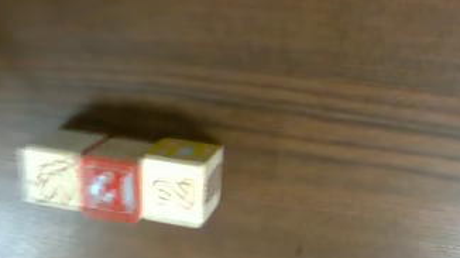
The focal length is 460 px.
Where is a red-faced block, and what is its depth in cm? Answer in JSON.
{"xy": [112, 162], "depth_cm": 20.5}
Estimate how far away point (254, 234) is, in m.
0.24
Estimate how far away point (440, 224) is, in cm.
21.3
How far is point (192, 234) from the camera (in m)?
0.25
